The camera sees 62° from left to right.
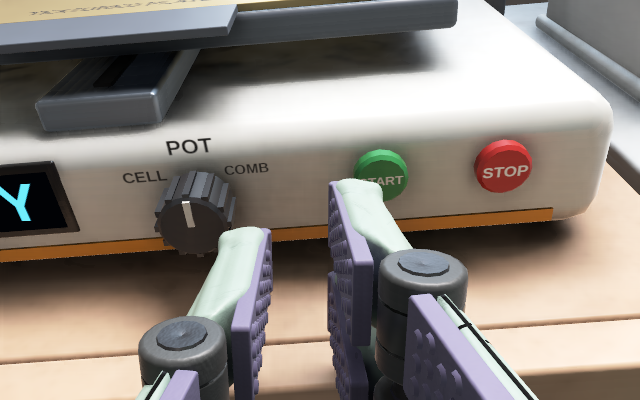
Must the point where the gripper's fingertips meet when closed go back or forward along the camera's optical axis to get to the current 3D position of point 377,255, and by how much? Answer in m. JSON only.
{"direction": "back", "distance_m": 0.028}

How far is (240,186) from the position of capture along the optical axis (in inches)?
6.98

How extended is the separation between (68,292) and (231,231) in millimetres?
91

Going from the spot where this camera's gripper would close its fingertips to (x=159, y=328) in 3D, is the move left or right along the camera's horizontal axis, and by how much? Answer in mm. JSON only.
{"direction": "left", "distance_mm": 24}

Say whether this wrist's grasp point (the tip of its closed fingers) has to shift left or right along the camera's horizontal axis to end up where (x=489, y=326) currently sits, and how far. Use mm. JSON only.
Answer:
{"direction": "right", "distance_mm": 57}

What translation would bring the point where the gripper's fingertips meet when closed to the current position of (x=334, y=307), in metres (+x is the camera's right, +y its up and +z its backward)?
(0.008, -0.005, -0.005)

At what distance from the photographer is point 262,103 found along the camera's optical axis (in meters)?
0.184

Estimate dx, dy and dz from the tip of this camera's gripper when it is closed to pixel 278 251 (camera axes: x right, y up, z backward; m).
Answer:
(-0.011, 0.002, -0.074)

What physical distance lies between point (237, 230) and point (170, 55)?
9.7cm

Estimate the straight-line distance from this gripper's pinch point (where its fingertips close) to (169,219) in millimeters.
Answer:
55

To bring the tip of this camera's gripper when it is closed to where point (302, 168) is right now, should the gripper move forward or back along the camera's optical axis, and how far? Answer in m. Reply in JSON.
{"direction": "forward", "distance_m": 0.045}

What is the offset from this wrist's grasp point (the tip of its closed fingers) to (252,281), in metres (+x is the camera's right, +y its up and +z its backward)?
(-0.010, 0.004, 0.015)

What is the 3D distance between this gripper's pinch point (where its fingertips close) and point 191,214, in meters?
0.050

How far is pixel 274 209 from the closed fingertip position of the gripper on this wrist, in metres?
0.058

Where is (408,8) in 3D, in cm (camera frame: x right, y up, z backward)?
(3.2, 6.9, -19.1)

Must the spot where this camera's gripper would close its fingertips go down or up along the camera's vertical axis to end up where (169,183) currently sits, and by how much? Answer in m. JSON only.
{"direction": "up", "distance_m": 0.027}

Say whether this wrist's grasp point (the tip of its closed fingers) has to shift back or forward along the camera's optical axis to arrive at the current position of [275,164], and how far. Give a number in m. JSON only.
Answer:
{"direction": "forward", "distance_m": 0.044}

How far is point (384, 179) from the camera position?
0.562ft

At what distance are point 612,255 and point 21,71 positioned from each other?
253 millimetres

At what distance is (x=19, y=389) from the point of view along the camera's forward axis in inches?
6.19
